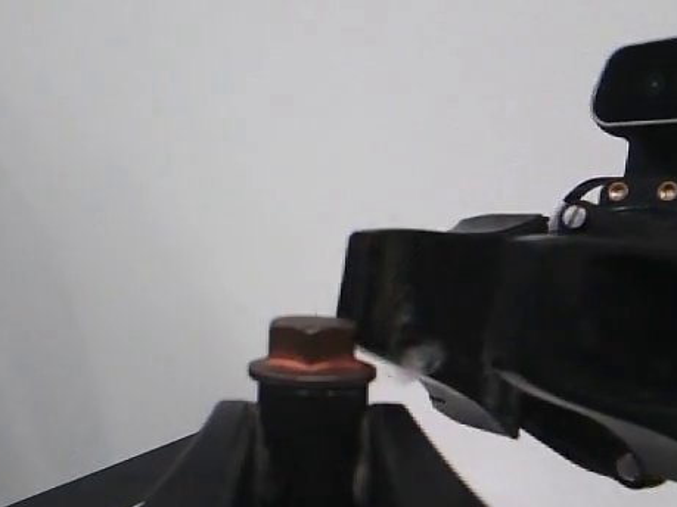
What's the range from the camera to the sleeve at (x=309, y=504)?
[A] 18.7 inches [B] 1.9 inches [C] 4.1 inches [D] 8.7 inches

[C] 4.1 inches

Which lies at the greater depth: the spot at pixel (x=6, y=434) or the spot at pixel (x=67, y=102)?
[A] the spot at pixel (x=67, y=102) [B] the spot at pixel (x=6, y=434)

[B] the spot at pixel (x=6, y=434)

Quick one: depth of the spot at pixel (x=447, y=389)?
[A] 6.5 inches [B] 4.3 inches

[A] 6.5 inches

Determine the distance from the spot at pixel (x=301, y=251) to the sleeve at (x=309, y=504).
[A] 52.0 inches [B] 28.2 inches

[B] 28.2 inches

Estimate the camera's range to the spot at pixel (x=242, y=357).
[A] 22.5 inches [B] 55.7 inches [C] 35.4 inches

[C] 35.4 inches

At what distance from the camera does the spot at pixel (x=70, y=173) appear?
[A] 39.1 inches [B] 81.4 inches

[A] 39.1 inches

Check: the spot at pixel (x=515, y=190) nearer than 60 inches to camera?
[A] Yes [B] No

[A] Yes

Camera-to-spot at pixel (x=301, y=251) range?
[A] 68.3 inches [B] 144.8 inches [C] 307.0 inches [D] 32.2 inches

[D] 32.2 inches

